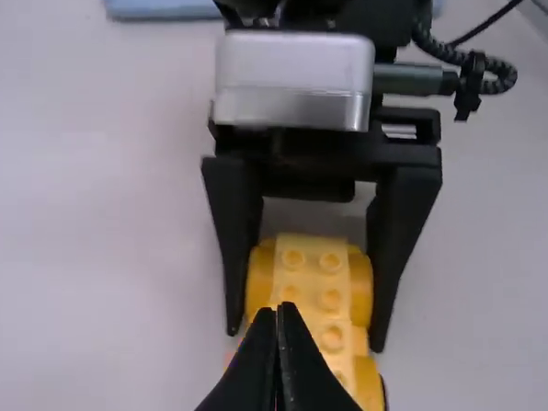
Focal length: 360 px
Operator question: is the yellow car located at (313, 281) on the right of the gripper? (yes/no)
Yes.
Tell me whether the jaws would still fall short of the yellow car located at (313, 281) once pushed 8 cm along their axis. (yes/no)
No.
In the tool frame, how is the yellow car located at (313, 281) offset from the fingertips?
Right: 1.5 cm, down: 2.3 cm, forward: 4.5 cm.
